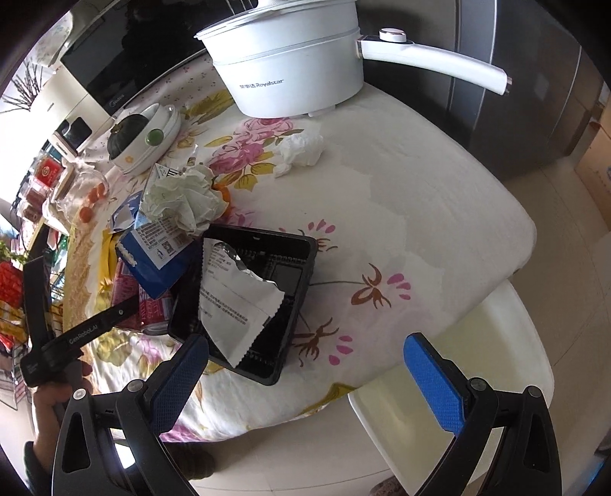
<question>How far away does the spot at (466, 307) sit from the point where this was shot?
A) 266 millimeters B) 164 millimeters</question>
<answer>B) 164 millimeters</answer>
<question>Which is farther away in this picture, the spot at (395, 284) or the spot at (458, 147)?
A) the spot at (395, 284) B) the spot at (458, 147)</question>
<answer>B) the spot at (458, 147)</answer>
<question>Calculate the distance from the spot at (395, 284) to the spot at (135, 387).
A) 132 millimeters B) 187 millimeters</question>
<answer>B) 187 millimeters</answer>
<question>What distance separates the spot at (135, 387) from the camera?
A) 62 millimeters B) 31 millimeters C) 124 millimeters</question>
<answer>A) 62 millimeters</answer>
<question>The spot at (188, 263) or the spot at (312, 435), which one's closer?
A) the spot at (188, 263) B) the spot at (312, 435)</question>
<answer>A) the spot at (188, 263)</answer>
